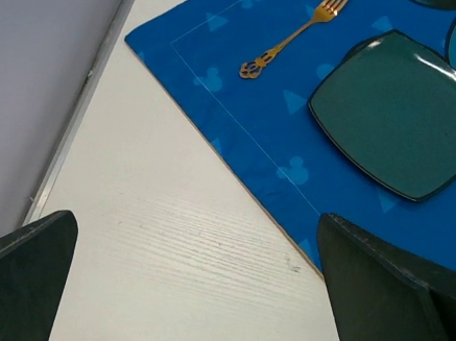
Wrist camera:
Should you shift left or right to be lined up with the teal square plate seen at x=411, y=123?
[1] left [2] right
2
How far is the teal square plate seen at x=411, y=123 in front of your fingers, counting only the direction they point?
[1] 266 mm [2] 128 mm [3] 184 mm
1
